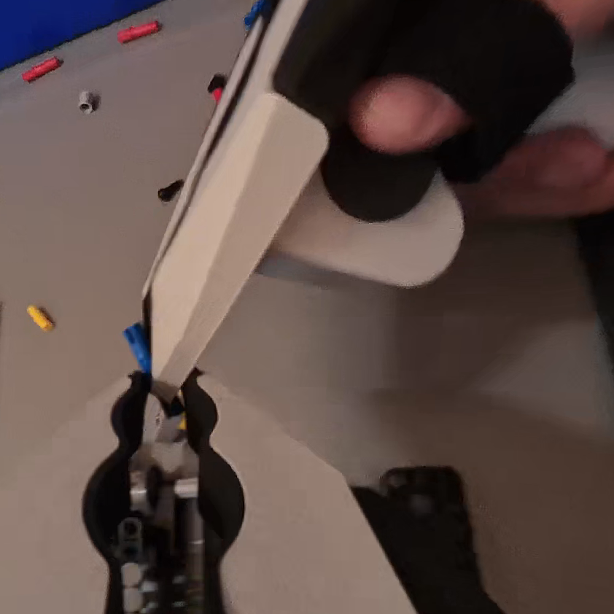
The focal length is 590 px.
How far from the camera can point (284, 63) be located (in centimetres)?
11.7

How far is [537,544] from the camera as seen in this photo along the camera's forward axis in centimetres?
18.7

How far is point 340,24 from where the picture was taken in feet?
0.382

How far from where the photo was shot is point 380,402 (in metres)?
0.218

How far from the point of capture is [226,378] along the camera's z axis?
236 mm

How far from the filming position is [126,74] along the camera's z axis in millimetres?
327

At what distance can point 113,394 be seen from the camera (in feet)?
0.367

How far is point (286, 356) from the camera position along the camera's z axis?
0.769 feet
